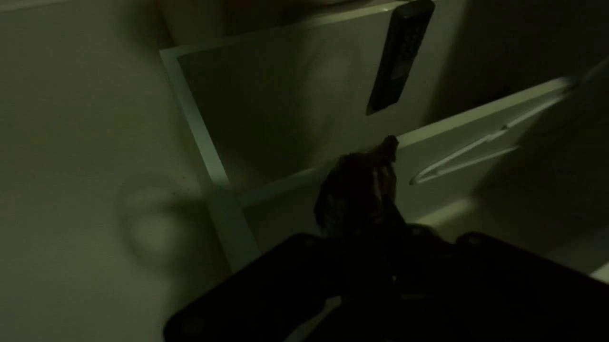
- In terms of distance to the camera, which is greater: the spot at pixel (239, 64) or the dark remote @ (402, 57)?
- the dark remote @ (402, 57)
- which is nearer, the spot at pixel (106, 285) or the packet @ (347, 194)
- the packet @ (347, 194)
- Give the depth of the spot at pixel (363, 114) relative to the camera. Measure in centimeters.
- ~63.0 centimeters
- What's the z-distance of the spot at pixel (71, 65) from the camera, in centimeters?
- ~85.7 centimeters
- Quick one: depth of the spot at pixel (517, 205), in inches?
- ~30.6 inches
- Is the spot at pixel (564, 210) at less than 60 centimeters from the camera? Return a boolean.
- false
